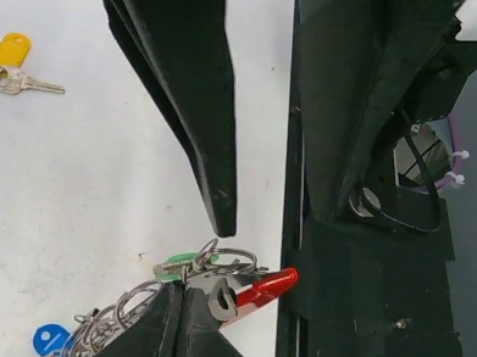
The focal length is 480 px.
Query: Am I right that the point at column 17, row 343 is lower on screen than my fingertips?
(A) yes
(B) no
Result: (A)
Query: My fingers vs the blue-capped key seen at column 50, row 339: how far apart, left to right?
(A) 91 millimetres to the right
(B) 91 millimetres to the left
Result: (B)
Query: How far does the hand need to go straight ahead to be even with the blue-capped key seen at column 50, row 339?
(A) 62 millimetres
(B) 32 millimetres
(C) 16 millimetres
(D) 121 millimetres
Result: (A)
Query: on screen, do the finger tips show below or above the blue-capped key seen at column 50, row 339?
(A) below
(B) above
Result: (B)
